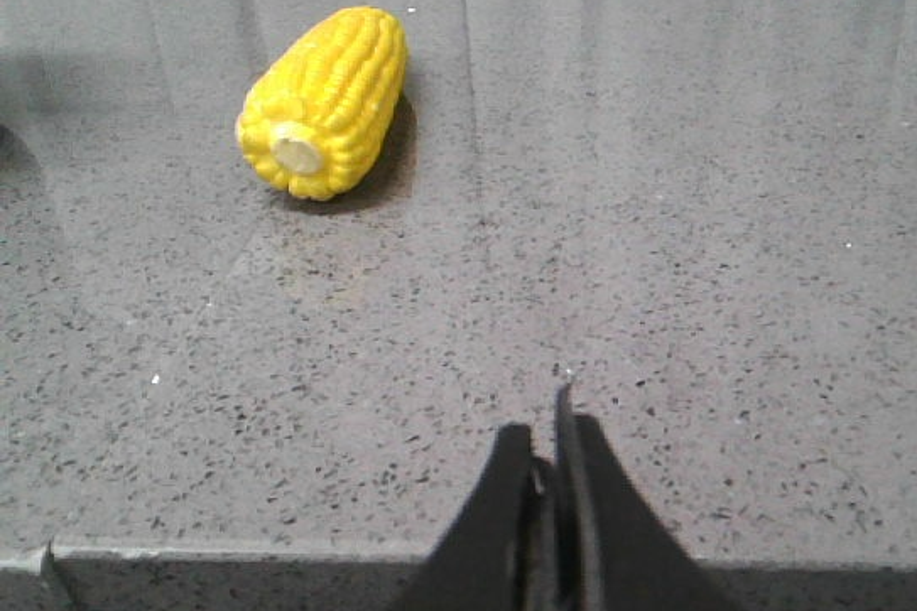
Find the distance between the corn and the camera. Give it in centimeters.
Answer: Approximately 30.0cm
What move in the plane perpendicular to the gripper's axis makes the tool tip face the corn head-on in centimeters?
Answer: Left 8.4cm; up 1.1cm
